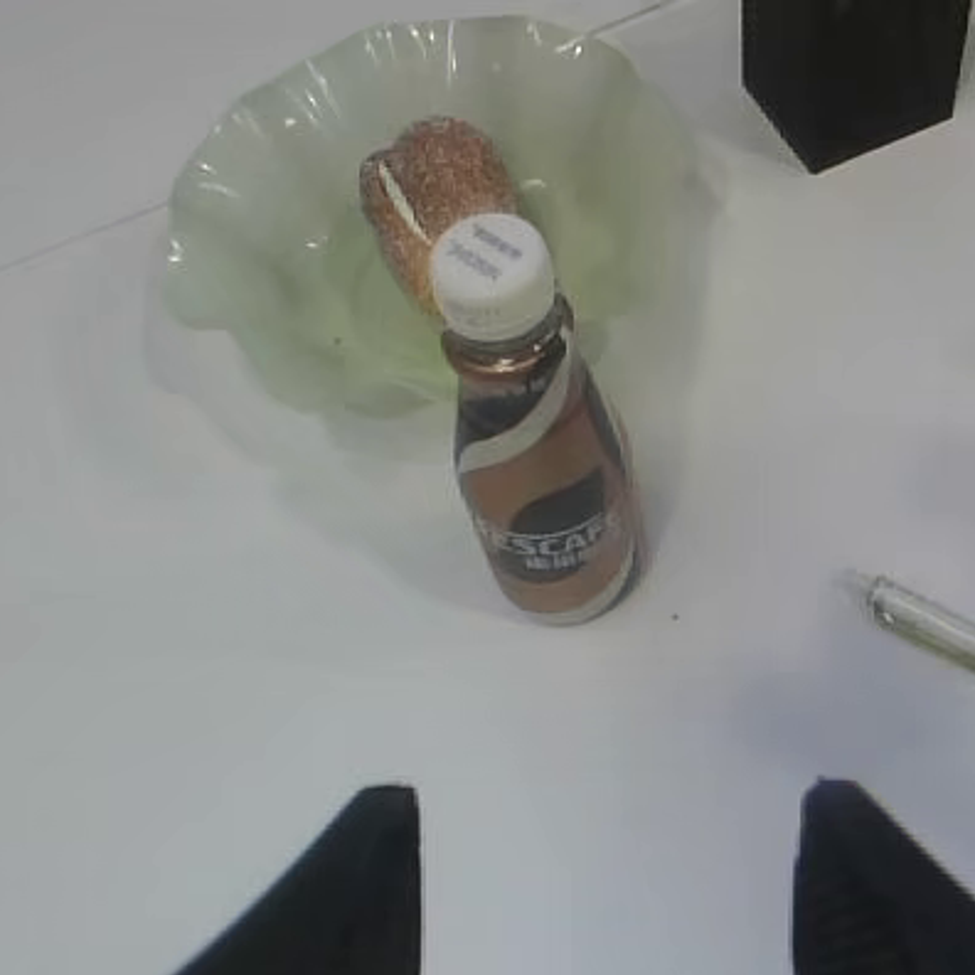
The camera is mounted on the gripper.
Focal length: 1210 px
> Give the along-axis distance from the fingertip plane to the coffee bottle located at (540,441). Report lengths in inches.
9.5 inches
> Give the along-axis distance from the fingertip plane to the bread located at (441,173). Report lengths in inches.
15.6 inches
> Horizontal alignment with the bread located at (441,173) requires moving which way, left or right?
left
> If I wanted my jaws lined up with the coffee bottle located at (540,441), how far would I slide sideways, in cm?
left: 1.7 centimetres
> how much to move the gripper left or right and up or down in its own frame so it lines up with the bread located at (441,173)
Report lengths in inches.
left: 2.4 inches; up: 1.6 inches
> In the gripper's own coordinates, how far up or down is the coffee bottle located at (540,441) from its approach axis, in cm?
down: 2.4 centimetres
